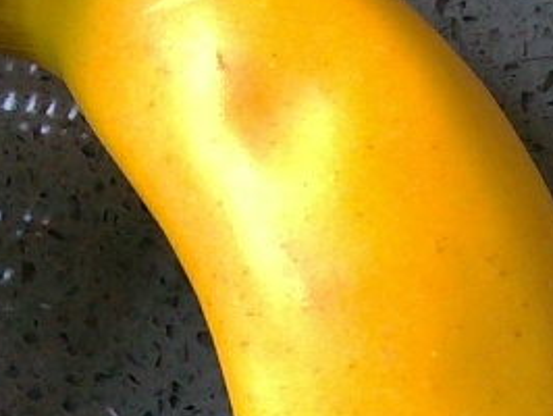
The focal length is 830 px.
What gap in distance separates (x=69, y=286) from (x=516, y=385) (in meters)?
0.080

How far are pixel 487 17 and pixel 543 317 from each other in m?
0.055

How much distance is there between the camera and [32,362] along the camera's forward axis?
0.129 m

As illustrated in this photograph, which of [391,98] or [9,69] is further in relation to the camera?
[9,69]

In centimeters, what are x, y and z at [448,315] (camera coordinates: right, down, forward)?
(1.4, 0.9, 6.7)

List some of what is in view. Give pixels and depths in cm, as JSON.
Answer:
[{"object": "banana", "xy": [387, 360], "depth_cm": 6.8}]

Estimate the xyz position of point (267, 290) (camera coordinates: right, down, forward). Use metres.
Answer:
(-0.001, 0.007, 0.073)

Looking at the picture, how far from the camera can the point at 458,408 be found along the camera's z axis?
0.215 ft

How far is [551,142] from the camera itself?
0.346 ft

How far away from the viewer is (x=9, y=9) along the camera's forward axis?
0.106 m

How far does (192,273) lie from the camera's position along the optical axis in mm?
82

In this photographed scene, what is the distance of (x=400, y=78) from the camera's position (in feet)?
0.244

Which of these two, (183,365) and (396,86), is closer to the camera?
(396,86)

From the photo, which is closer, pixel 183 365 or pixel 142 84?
pixel 142 84

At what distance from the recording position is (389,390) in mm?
67

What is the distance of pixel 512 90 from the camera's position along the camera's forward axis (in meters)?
0.108

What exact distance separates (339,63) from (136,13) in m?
0.022

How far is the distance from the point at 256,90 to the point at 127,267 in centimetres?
5.6
